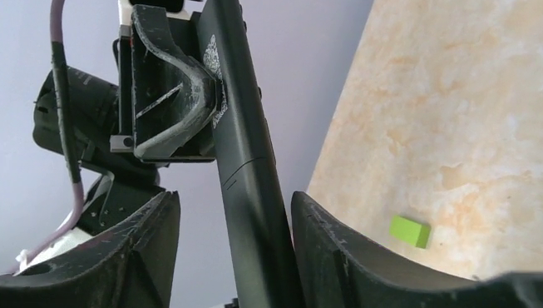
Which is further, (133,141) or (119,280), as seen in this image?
(133,141)

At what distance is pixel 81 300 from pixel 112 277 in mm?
15

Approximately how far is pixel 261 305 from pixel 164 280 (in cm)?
3.2

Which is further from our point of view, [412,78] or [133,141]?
[412,78]

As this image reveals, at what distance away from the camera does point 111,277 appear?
6.7 centimetres

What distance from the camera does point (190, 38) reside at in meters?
0.236

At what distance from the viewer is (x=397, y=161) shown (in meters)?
0.493

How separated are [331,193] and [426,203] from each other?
22.0cm

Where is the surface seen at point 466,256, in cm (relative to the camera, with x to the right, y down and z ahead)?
(18.7, 9.9, 36.2)

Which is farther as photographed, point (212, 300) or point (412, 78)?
point (212, 300)

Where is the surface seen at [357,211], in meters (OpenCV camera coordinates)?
(0.126, 0.085, 0.545)

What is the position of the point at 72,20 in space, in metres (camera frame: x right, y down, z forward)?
(-0.349, -0.234, 0.598)

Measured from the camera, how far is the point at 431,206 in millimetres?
419

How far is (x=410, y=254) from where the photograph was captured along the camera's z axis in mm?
428

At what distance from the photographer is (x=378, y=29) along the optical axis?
0.628 meters

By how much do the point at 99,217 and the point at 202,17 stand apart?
0.742ft

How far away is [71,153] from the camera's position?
0.859 ft

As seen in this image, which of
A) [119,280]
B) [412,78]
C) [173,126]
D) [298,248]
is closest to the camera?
[119,280]

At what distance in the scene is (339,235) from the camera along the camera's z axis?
9.8cm

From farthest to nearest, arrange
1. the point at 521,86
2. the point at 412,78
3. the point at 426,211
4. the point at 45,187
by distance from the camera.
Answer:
the point at 45,187, the point at 412,78, the point at 426,211, the point at 521,86

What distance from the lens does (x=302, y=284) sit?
0.117 meters

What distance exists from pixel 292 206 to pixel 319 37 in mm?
641

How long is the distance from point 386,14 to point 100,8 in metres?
0.495
